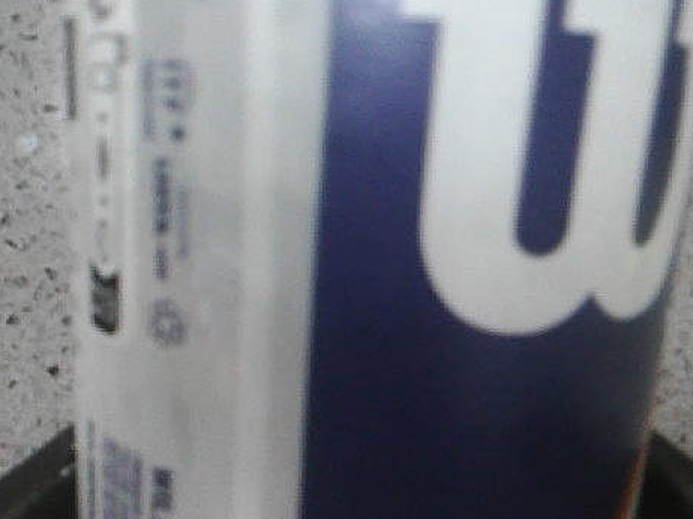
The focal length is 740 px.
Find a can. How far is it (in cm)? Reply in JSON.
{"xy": [383, 150], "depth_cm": 6.0}
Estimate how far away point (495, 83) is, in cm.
6.0
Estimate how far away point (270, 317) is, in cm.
6.3
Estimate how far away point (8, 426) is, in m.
0.143
